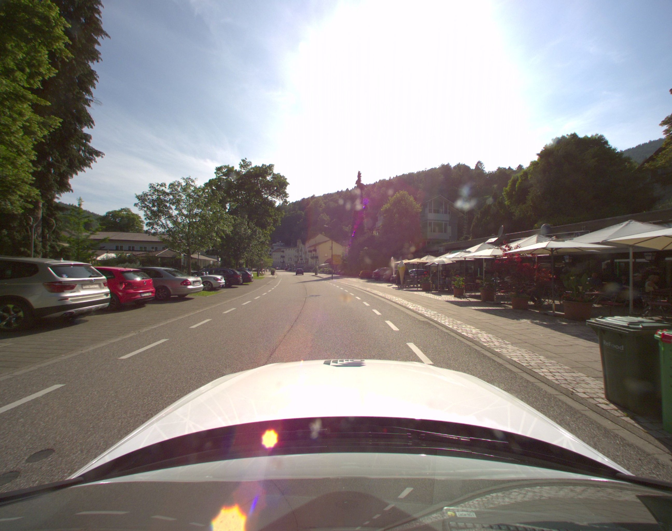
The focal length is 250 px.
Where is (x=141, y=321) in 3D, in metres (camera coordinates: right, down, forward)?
(-5.59, 1.59, 7.05)

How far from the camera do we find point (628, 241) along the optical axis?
238 inches

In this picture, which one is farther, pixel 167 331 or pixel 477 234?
pixel 477 234

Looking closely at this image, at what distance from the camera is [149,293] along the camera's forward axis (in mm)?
9360

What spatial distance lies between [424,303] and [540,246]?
427 cm

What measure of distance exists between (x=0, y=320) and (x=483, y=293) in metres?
15.0

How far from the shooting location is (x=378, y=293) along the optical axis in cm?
1449

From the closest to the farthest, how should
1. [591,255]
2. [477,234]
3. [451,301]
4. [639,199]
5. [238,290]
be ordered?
1. [451,301]
2. [591,255]
3. [238,290]
4. [639,199]
5. [477,234]

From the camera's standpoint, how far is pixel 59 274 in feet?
19.7

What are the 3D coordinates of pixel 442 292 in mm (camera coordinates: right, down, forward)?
(6049, 1679, 15005)

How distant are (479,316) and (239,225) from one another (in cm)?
2289

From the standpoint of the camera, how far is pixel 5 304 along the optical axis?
18.6ft

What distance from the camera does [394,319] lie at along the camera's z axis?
6.99 meters

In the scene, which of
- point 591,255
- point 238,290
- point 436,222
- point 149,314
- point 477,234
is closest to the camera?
point 149,314

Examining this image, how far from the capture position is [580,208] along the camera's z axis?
28.9 meters

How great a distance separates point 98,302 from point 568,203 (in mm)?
40182

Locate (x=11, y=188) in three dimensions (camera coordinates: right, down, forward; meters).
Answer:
(-14.43, -3.26, 11.02)

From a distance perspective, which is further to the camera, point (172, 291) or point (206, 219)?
point (206, 219)

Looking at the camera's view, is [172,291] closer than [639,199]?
Yes

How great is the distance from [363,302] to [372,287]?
27.9 feet

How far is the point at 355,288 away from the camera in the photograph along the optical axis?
17846mm

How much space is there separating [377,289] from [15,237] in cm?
2420

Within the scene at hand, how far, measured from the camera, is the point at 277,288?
62.7ft
